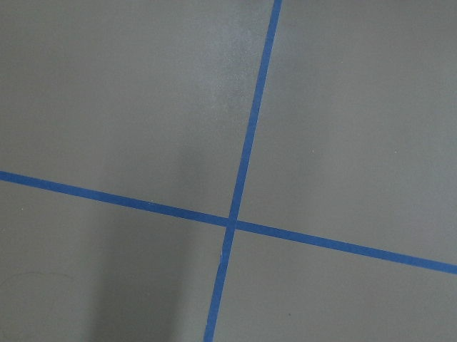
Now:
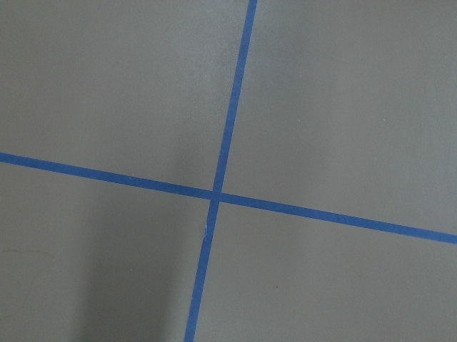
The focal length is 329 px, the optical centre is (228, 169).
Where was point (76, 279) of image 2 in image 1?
[93, 303]
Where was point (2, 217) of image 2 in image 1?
[23, 240]
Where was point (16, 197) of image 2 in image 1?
[37, 220]
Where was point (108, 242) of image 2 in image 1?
[126, 267]
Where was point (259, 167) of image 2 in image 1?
[274, 195]
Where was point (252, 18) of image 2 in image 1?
[269, 51]
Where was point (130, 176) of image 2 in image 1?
[149, 202]
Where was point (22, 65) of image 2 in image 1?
[47, 91]
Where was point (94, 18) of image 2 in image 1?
[118, 47]
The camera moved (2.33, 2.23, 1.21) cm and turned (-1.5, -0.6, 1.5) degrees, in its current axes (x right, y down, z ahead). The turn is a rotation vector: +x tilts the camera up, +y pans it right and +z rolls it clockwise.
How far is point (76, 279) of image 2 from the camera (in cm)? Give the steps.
Same point in image 1: (93, 303)
Lens distortion: small
Without the rotation = (93, 303) rotated by (1.5, 0.6, -1.5) degrees = (102, 296)
Shift in x = 102 - 76 = 26 px
Pixels from centre = 102 - 228 = -126 px
Depth = (focal length * move right - pixels from centre * move ahead) / shift = (329 * 2.33 - (-126) * 1.21) / 26 = (766.57 - (-152.46)) / 26 = 919.03 / 26 = 35.3 cm
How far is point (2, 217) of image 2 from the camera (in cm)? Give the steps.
Same point in image 1: (23, 240)
Lens distortion: small
Without the rotation = (23, 240) rotated by (1.5, 0.6, -1.5) degrees = (31, 236)
Shift in x = 31 - 2 = 29 px
Pixels from centre = 31 - 228 = -197 px
Depth = (focal length * move right - pixels from centre * move ahead) / shift = (329 * 2.33 - (-197) * 1.21) / 29 = (766.57 - (-238.37)) / 29 = 1004.94 / 29 = 34.7 cm
